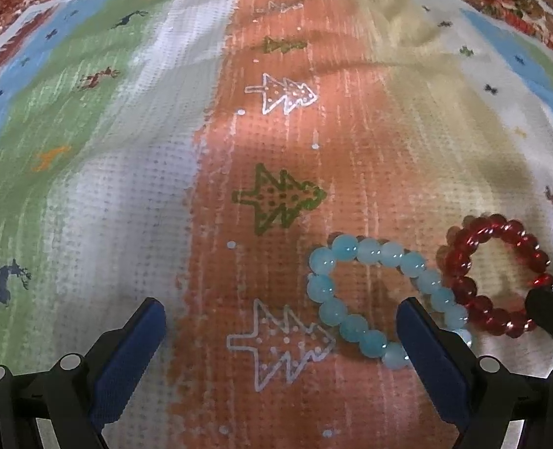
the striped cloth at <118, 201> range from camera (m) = 0.129
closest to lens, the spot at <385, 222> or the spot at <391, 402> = spot at <391, 402>
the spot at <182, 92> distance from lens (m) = 0.167
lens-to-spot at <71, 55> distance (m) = 0.194
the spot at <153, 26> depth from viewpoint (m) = 0.205
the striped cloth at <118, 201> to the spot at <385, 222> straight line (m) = 0.126
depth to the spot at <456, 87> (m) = 0.191
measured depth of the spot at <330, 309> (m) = 0.115
